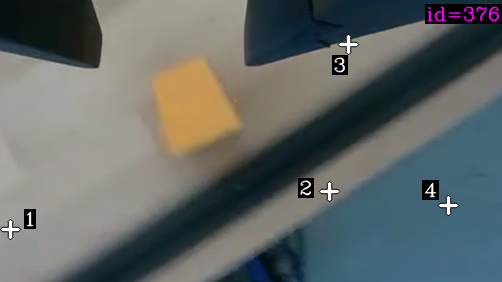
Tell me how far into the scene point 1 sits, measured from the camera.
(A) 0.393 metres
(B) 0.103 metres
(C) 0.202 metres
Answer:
C
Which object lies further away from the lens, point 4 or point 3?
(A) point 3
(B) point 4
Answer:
B
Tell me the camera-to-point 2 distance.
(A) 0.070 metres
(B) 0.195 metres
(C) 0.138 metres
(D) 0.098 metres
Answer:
B
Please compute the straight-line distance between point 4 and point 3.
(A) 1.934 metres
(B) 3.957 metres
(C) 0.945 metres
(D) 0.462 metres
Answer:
C
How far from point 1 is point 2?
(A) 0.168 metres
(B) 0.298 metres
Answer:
A
